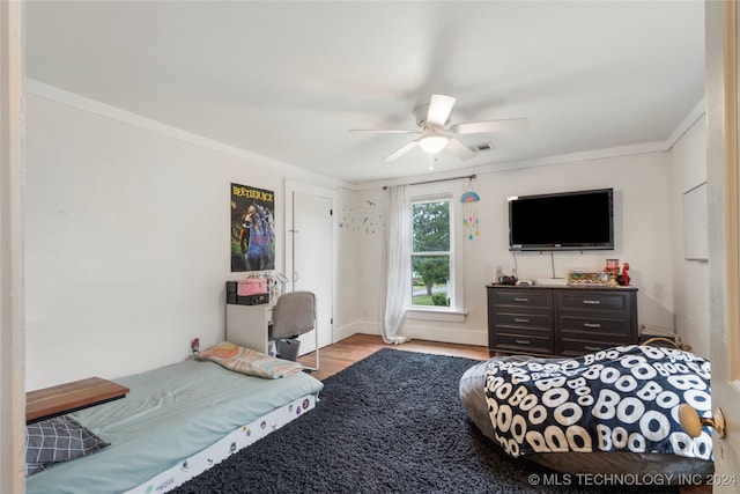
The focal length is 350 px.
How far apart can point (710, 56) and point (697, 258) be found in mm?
3059

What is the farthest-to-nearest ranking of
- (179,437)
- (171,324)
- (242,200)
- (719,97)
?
1. (242,200)
2. (171,324)
3. (179,437)
4. (719,97)

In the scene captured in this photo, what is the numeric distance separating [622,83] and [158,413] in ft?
12.2

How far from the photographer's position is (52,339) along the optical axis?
235 cm

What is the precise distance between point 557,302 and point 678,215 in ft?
4.61

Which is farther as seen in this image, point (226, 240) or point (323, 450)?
point (226, 240)

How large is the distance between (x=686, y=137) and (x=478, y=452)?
3283 mm

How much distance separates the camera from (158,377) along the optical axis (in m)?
2.73

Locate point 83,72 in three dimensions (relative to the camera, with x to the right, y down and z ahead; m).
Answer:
(-1.77, -1.08, 2.18)

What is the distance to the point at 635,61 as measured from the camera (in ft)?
6.97

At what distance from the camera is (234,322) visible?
11.4 ft

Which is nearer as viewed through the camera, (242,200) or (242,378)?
(242,378)

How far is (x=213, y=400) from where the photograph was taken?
236 cm

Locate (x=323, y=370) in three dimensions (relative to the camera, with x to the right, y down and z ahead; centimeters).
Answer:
(-50, 132, 375)

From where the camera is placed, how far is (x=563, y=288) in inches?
147

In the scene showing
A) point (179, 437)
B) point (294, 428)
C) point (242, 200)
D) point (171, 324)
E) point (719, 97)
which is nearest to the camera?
point (719, 97)

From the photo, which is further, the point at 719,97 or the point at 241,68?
the point at 241,68

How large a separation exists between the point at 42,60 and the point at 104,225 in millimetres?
1094

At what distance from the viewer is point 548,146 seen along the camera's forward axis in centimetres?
380

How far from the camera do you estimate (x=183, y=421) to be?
2.07 m

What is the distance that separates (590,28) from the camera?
5.97 feet

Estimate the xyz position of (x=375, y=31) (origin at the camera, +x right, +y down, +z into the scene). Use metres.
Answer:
(0.03, -1.12, 1.83)

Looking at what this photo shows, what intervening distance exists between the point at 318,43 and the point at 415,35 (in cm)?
53
